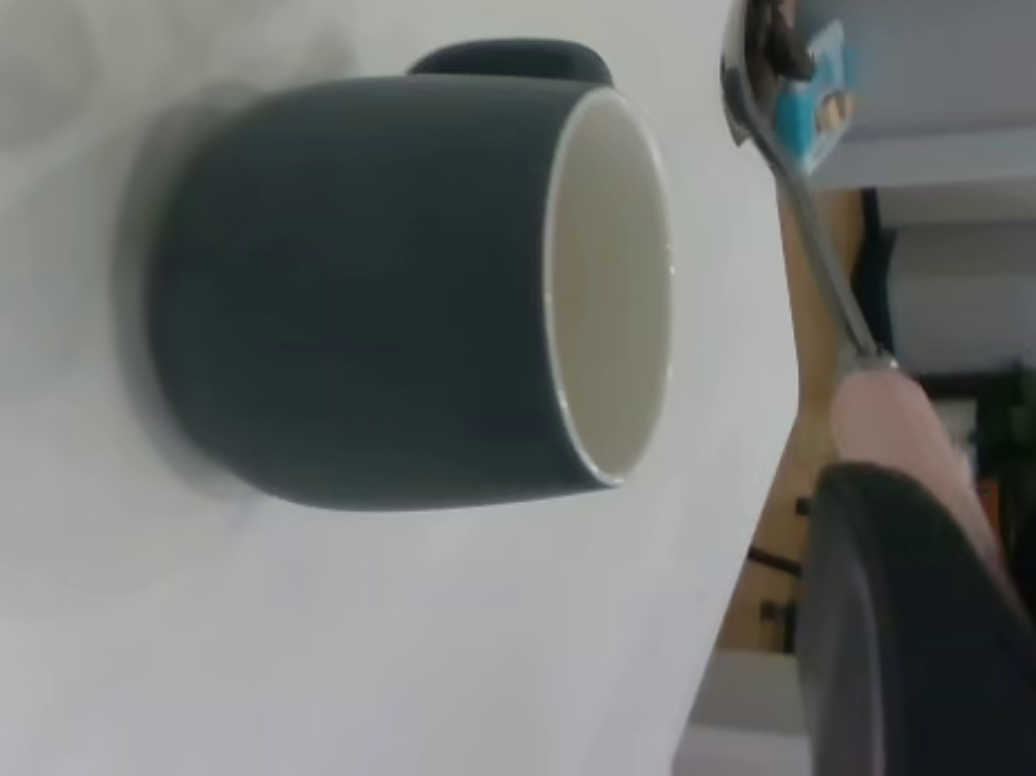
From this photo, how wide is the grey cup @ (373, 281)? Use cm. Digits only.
11.7

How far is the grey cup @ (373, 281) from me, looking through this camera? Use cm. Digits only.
24.9

